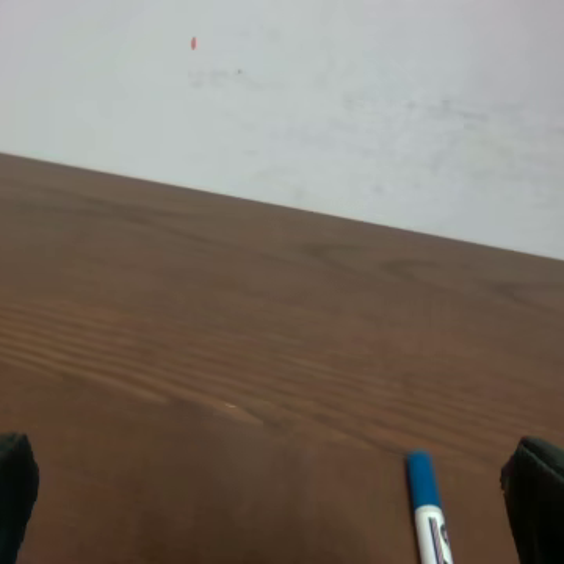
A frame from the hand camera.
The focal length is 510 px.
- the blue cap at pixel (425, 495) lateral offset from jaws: 87 mm right
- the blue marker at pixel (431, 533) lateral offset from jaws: 84 mm right
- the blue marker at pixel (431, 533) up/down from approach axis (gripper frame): 155 mm down
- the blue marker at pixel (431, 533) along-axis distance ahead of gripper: 104 mm
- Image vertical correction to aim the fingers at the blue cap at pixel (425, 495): Down
